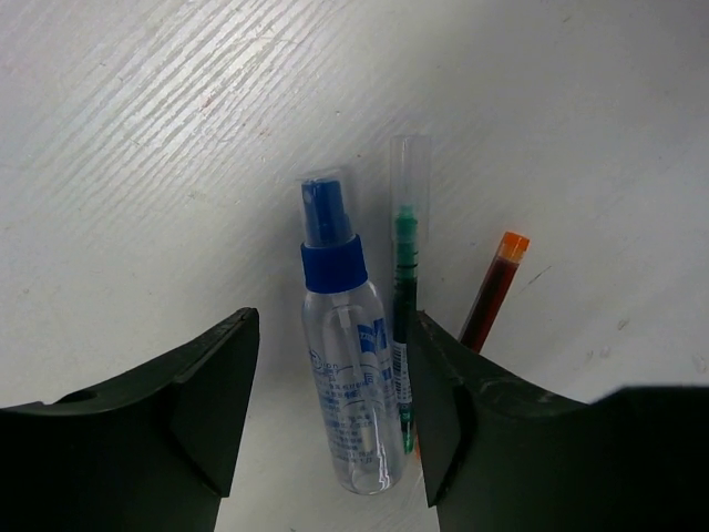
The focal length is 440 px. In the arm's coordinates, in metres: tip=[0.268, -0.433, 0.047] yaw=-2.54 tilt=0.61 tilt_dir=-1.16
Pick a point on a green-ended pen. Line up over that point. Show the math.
Green-ended pen: at (412, 149)
Going straight down, the gripper lands at: (328, 310)
Gap right in the image ≈ 0.035 m
Gap up in the image ≈ 0.056 m
Image right, in the arm's axes = (cos(yaw), sin(yaw)) = (cos(-2.54), sin(-2.54)) = (-0.824, -0.566)
Image up, in the arm's axes = (-sin(yaw), cos(yaw)) = (0.566, -0.824)
Move = gap right × image right + gap up × image up = 0.035 × (-0.824, -0.566) + 0.056 × (0.566, -0.824) = (0.003, -0.066) m
Target = tip + move = (0.268, -0.433) + (0.003, -0.066) = (0.271, -0.499) m
Length of the move = √(0.003² + (-0.066)²) = 0.066 m
Lined up before moving (within 0.02 m)? 0.066 ≥ 0.02, so no
